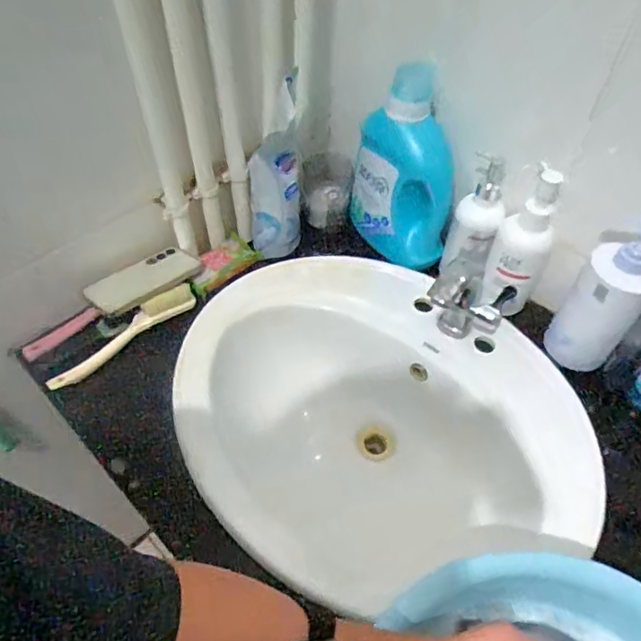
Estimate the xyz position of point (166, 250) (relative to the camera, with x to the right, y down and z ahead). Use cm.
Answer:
(-22.1, -10.0, 77.8)

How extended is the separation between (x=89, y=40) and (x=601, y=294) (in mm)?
698

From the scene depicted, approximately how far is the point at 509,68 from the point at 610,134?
14.6cm

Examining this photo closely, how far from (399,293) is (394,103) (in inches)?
10.14

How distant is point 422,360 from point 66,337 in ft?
1.57

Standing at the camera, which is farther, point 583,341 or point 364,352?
point 364,352

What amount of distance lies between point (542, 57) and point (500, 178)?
0.483 feet

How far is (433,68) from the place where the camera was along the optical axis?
0.69 metres

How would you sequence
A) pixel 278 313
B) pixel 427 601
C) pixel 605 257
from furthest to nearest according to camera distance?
pixel 278 313 → pixel 605 257 → pixel 427 601

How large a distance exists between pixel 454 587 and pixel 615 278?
38.1 centimetres

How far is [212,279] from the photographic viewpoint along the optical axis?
77.4cm

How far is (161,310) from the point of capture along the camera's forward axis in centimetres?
73.4

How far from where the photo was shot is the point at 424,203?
30.02 inches

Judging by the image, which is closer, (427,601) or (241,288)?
(427,601)

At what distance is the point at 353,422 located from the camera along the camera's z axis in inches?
31.57

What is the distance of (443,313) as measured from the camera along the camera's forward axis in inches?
29.24

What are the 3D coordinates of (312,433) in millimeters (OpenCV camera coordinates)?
(-11, 167, 804)

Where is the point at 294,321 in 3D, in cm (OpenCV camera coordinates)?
(-3.8, 0.2, 77.5)

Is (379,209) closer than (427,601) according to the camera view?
No

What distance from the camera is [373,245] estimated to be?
2.757 feet

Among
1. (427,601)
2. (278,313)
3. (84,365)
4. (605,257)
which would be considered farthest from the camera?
(278,313)

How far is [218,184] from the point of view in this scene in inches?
30.45

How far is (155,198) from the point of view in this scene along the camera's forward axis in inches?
29.69
